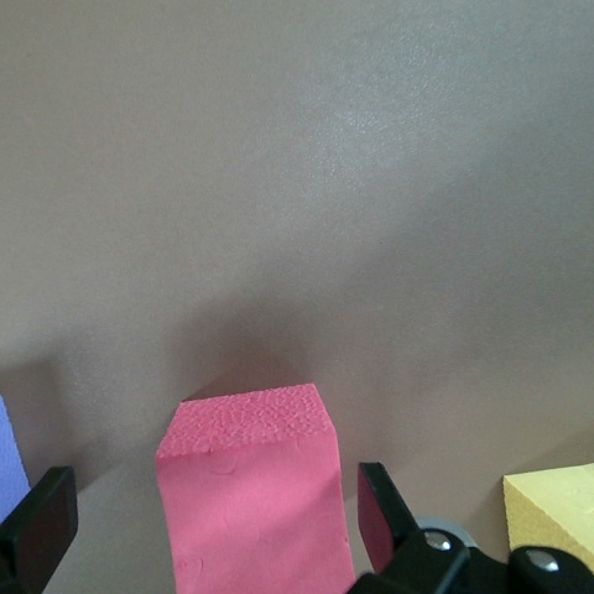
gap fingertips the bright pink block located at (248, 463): 18 millimeters
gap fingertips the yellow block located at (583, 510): 140 millimeters
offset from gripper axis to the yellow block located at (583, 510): right 137 millimeters and down 22 millimeters
